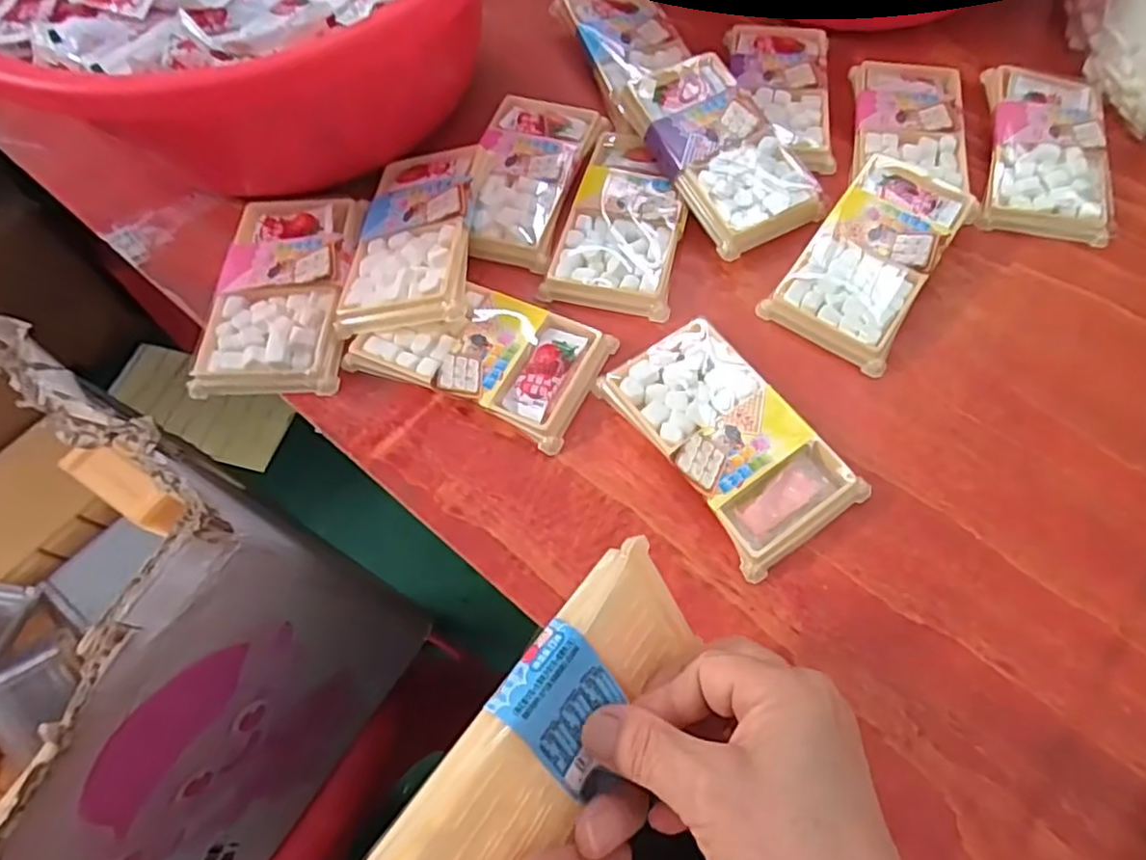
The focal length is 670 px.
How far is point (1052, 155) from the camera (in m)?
0.43
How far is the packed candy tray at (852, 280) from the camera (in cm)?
40.4
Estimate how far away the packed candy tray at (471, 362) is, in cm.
37.8
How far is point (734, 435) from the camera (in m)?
0.34
